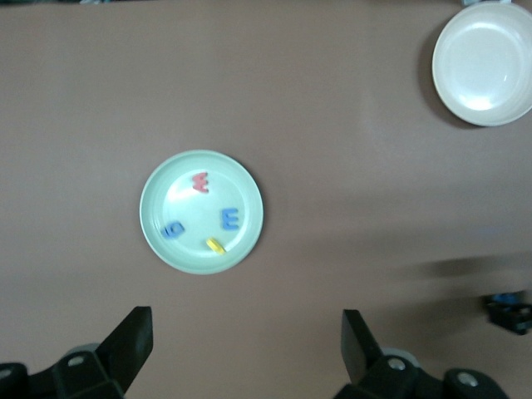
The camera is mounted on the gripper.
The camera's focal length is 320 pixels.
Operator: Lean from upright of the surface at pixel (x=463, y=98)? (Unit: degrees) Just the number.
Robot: 77
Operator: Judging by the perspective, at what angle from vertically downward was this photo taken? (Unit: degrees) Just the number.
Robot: 3
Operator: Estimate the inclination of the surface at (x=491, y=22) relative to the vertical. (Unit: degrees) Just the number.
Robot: 73
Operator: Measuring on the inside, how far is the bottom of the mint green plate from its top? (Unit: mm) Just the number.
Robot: 20
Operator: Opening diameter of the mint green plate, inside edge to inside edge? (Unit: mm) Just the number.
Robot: 191
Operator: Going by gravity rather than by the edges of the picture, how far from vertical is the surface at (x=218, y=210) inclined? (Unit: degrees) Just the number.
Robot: 86
